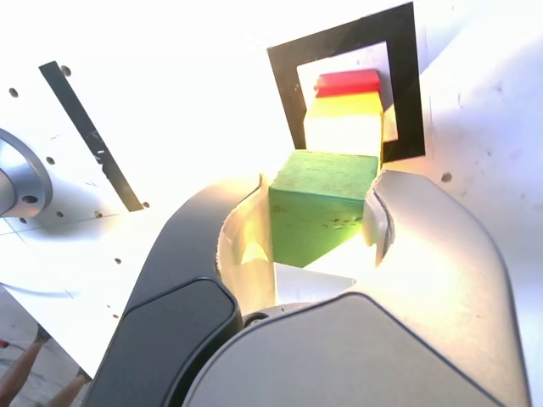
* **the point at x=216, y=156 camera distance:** 0.289m
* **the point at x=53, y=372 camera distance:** 2.070m
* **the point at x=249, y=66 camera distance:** 0.243m
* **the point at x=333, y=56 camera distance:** 0.228m
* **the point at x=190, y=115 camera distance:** 0.273m
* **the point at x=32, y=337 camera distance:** 2.281m
